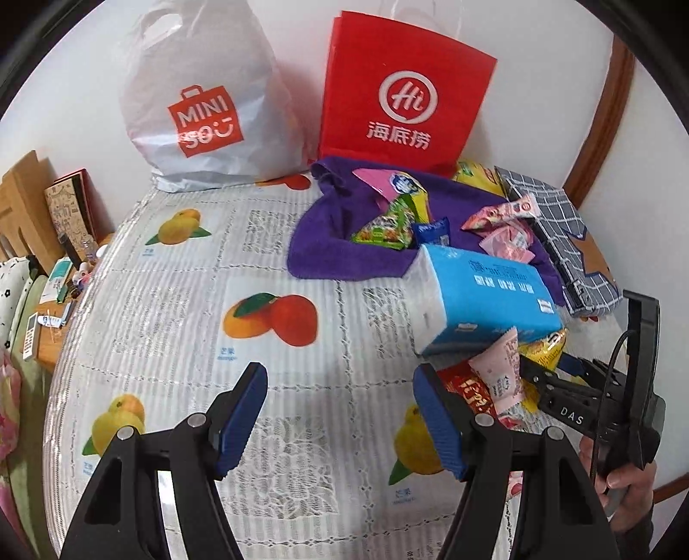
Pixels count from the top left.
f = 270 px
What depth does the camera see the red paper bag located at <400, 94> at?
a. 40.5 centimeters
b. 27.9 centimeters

b

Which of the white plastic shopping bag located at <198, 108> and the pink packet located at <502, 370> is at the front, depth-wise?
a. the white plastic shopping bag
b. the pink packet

b

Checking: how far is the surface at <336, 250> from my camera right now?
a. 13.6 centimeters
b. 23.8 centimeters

b

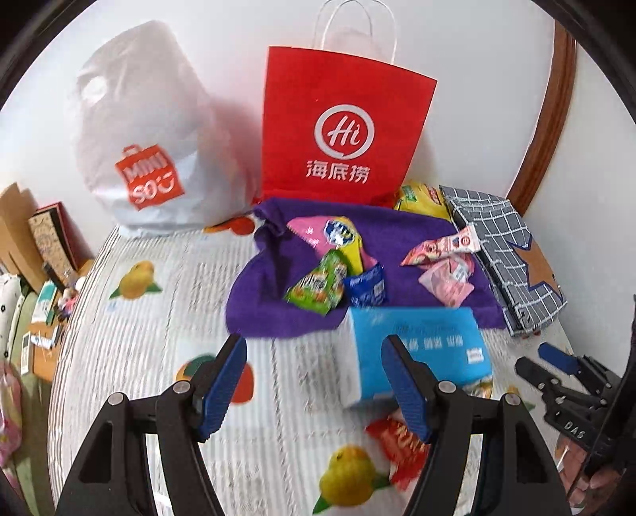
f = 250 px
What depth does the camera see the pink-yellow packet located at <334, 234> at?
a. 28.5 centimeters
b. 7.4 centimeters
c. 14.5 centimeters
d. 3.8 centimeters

a

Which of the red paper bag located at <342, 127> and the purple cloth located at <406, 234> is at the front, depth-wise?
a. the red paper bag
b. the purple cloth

a

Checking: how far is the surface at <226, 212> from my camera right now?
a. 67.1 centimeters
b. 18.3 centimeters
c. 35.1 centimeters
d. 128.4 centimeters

c

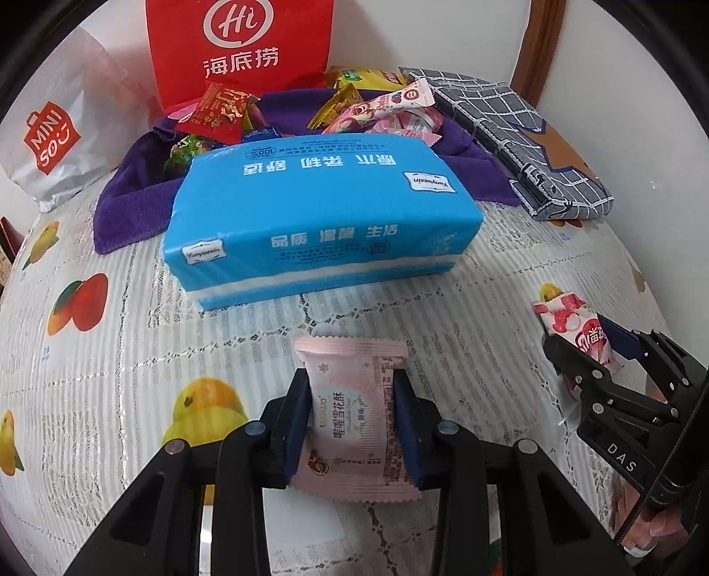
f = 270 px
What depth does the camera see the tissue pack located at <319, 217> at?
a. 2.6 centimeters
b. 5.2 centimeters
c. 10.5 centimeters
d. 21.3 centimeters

c

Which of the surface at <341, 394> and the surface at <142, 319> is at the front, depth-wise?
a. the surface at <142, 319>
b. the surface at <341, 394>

b

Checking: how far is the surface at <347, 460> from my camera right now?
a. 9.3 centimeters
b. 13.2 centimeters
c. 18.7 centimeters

a

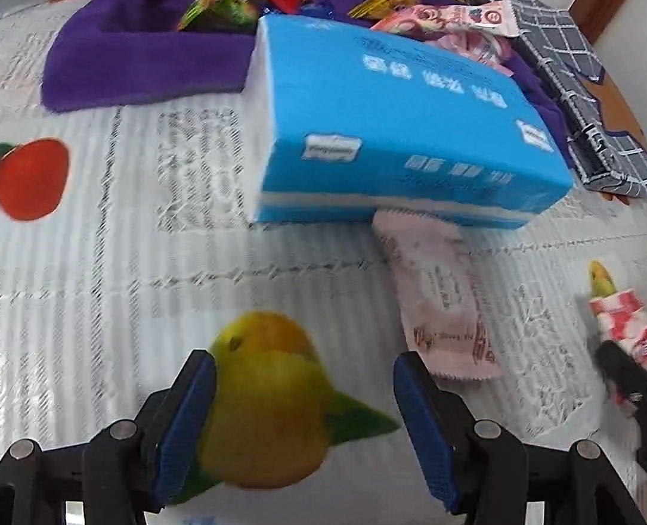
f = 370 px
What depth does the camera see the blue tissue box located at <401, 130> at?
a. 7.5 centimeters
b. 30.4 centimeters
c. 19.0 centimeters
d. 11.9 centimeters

d

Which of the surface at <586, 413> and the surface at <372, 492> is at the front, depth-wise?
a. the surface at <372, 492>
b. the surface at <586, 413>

a

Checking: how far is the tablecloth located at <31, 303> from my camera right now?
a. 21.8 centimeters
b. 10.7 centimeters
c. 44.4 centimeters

b

